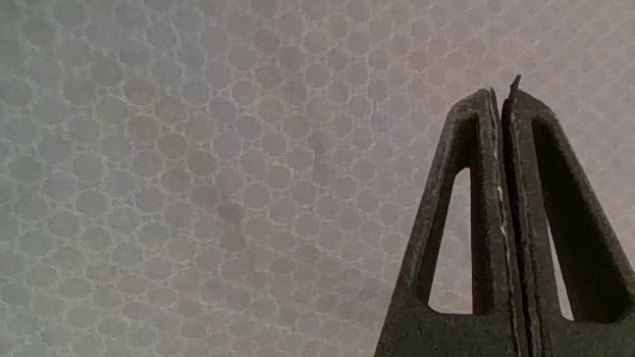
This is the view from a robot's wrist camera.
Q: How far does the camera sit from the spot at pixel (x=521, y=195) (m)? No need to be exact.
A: around 0.09 m
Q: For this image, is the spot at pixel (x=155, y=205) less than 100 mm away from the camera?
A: no
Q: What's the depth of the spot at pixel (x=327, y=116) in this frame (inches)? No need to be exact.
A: around 8 in
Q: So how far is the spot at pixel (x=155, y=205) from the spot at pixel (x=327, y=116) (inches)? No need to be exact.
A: around 2 in
